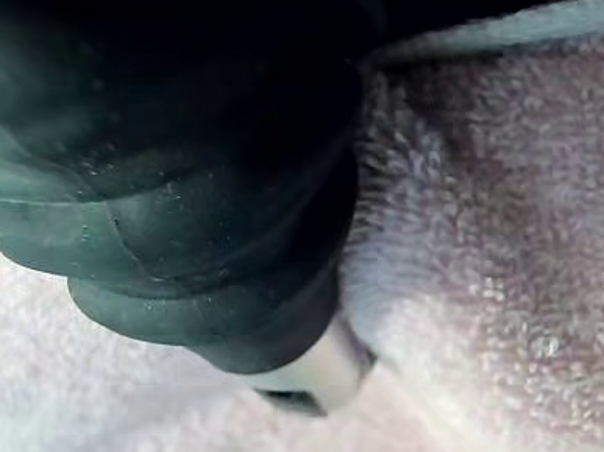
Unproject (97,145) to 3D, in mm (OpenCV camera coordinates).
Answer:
(-25, -10, 64)

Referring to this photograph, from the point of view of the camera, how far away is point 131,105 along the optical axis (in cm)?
6.3

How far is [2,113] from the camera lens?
60 millimetres

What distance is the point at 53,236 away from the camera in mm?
71

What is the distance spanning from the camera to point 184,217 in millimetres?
68

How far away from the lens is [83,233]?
0.07 m

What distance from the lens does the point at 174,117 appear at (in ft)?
0.22

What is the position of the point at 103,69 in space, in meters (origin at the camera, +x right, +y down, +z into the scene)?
(-0.022, -0.018, 0.060)

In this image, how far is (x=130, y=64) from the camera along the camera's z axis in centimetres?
6.1

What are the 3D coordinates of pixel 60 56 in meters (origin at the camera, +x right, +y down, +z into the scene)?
(-0.025, -0.018, 0.057)

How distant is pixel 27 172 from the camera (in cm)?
6.8

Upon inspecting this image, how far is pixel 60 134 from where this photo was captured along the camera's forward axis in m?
0.06
